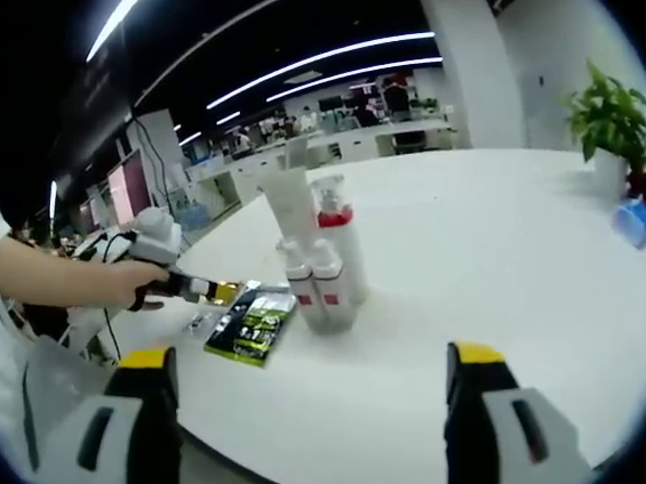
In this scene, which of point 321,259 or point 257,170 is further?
point 257,170

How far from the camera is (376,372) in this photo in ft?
0.702

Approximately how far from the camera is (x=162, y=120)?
3673 mm

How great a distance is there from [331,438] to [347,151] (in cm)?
240.3

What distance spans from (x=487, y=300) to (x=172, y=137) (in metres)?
5.419

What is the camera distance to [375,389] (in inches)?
7.74

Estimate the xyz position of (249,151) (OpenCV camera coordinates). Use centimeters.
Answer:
(-150.8, -189.8, 458.0)

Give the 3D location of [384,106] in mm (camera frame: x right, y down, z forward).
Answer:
(1122, -2397, 3677)

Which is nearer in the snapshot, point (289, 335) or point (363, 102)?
point (289, 335)

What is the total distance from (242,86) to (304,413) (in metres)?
5.528

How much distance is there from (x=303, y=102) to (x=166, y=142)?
10.633ft

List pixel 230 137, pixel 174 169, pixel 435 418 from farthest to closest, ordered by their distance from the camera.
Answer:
pixel 230 137, pixel 174 169, pixel 435 418

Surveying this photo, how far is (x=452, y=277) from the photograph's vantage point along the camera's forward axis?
0.983 ft

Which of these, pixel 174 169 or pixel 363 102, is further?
pixel 363 102

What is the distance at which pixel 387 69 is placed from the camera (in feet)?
14.487

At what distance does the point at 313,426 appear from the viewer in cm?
17.5

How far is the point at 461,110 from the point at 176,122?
5.491 metres

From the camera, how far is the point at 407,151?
9.744 feet

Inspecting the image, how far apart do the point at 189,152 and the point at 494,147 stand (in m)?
5.639

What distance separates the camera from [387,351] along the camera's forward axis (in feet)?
0.769

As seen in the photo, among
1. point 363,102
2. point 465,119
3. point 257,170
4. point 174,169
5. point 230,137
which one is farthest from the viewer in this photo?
point 230,137

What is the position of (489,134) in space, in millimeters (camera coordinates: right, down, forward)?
(1788, -1134, 1898)

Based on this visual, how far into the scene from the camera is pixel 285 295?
1.194 ft
